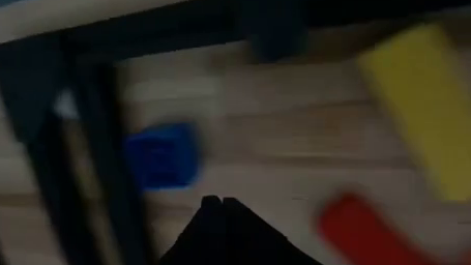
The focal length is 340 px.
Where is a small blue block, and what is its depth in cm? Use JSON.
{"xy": [162, 148], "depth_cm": 17.7}
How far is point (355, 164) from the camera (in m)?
0.159
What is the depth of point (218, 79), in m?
0.171
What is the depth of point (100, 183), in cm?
20.6
